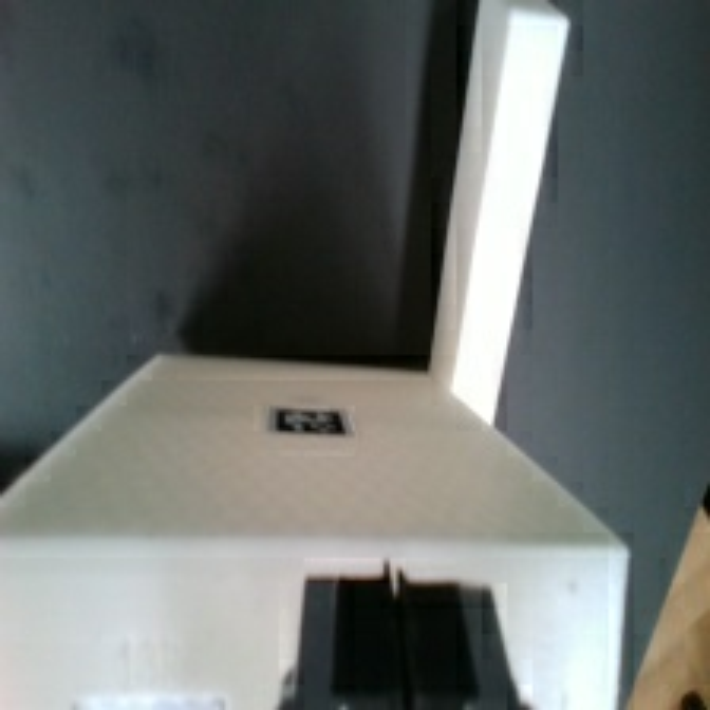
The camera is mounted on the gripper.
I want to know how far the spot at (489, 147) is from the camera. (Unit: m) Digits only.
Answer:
0.178
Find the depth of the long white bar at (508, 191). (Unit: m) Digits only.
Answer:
0.181
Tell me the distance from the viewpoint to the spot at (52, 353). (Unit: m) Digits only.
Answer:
0.213
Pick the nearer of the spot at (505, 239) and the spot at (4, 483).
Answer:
spot at (505, 239)
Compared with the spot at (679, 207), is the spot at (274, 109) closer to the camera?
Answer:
yep
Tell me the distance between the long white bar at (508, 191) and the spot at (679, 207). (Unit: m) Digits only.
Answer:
0.100
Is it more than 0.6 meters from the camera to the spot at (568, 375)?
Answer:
nope
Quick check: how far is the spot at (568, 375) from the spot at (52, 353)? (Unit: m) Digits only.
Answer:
0.235
